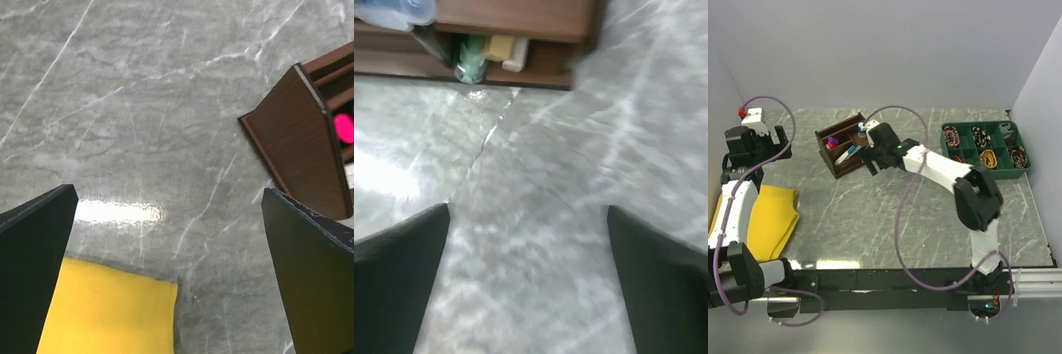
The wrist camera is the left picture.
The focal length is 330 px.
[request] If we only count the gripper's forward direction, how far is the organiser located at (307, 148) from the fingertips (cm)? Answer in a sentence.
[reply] The approach depth from the fingertips to the organiser located at (307, 148) is about 10.5 cm.
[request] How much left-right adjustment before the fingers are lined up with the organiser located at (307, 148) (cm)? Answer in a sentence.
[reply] Compared with the fingertips, the organiser located at (307, 148) sits off to the side by 11.4 cm to the right.
